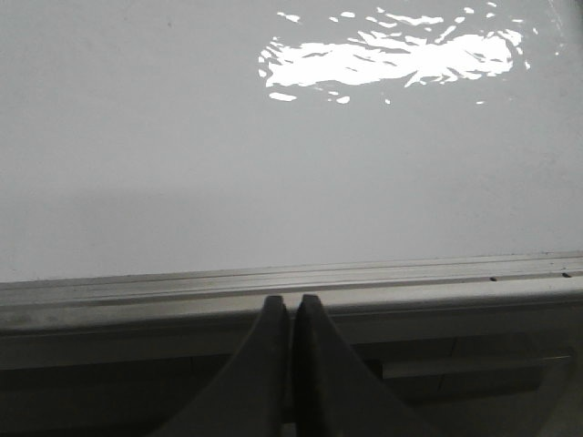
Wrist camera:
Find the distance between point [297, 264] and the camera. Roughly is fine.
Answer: Looks like 203 mm.
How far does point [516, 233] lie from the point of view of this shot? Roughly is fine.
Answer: About 214 mm.
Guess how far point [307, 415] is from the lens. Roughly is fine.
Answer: The depth is 87 mm.
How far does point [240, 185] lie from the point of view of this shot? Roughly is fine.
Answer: Close to 207 mm.
